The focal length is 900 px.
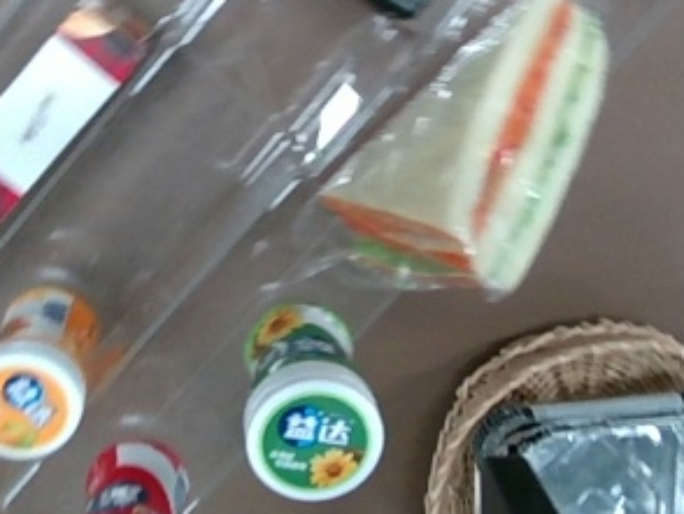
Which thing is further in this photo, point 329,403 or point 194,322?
point 194,322

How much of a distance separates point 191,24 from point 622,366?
0.364 metres

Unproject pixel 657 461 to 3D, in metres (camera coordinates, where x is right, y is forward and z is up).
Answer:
(0.201, 0.604, -0.129)

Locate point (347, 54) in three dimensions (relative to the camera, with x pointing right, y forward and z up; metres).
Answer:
(0.003, 0.537, 0.123)

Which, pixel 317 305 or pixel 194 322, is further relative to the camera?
pixel 194 322

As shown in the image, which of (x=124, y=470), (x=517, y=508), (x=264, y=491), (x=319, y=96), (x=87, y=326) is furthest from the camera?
(x=264, y=491)

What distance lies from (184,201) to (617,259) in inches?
11.31

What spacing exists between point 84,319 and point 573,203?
1.039 feet

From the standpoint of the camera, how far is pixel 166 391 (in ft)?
1.832

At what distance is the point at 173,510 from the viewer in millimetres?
418

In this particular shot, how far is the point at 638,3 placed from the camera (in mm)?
549

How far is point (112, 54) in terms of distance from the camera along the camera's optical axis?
418 millimetres

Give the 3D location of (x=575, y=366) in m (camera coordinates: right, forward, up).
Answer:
(0.156, 0.625, -0.072)

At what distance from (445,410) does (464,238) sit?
34.6 centimetres

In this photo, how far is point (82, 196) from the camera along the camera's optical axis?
0.546 metres

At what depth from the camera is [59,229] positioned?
1.809 feet

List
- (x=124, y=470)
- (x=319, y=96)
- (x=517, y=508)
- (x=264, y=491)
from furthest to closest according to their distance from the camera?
(x=264, y=491) > (x=319, y=96) > (x=124, y=470) > (x=517, y=508)

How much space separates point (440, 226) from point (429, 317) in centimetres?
30.4

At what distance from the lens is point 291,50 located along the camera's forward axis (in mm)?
531

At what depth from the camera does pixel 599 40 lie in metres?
0.391

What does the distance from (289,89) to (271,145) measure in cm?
3.7

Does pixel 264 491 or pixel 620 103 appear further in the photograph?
pixel 264 491

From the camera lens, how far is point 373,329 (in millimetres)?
607
